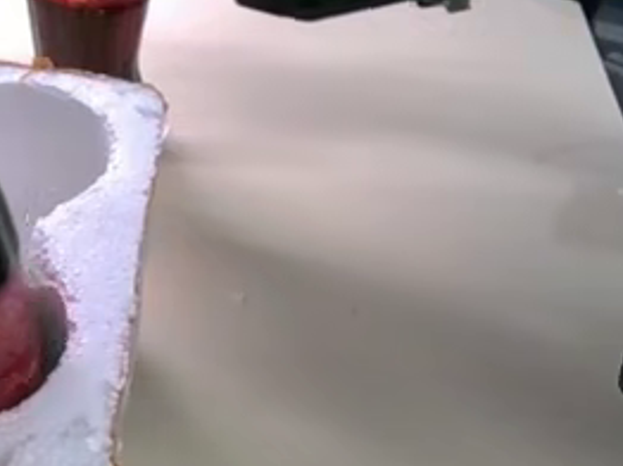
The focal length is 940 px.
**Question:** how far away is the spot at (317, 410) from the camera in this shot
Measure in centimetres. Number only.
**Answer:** 32.2

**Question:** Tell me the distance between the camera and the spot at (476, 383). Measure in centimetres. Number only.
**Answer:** 34.9

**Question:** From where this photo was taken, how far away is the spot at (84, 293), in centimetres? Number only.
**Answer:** 21.2

